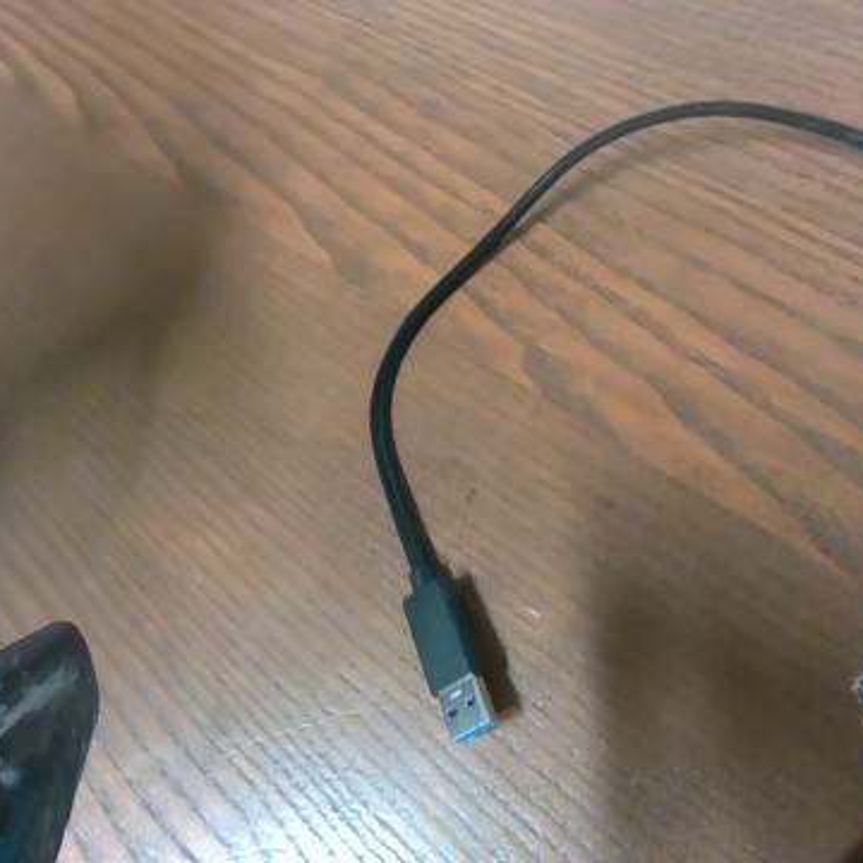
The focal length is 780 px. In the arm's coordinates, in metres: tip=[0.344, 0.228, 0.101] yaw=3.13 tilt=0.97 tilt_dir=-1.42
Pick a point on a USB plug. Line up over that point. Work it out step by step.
USB plug: pixel (439, 626)
Where the gripper would land: (567, 790)
Error right in the image ≈ -0.029 m
Error up in the image ≈ 0.037 m
Image right, in the arm's axes = (cos(yaw), sin(yaw)) = (cos(3.13), sin(3.13)) = (-1.000, 0.012)
Image up, in the arm's axes = (-sin(yaw), cos(yaw)) = (-0.012, -1.000)
Move = error right × image right + error up × image up = -0.029 × (-1.000, 0.012) + 0.037 × (-0.012, -1.000) = (0.029, -0.037) m
New position = tip + move = (0.344, 0.228) + (0.029, -0.037) = (0.373, 0.191) m
Distance to move = √(0.029² + (-0.037)²) = 0.047 m
Lined up already (within 0.02 m)? 0.047 ≥ 0.02, so no
